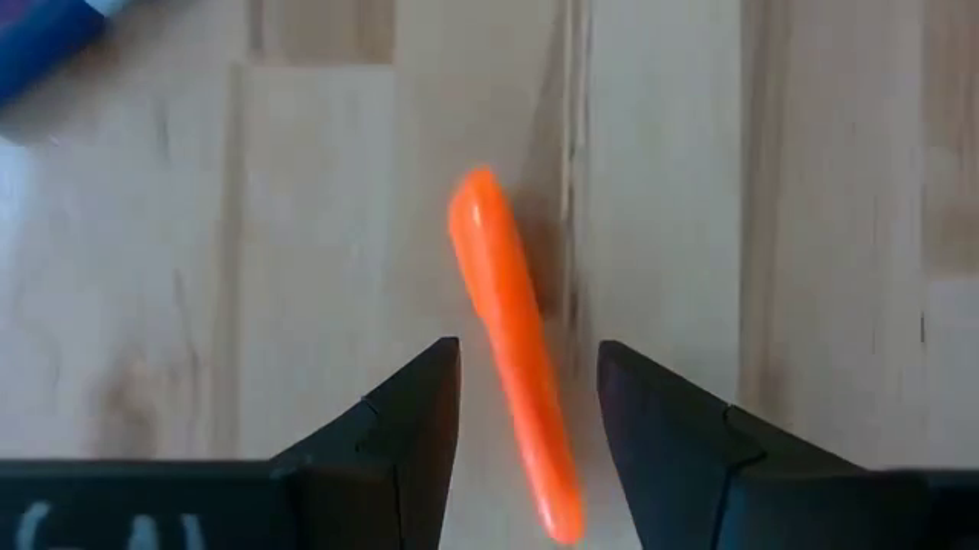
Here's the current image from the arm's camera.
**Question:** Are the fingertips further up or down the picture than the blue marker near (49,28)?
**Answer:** The fingertips are further down in the picture.

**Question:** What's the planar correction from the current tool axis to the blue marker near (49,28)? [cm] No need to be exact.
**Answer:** Move 11 centimetres to the left and 7 centimetres up.

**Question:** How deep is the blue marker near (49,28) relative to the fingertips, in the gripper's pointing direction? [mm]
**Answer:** 31 millimetres along the approach axis.

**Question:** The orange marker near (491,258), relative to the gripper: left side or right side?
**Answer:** Going by the photo, left.

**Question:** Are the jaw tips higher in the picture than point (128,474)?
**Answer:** Yes.

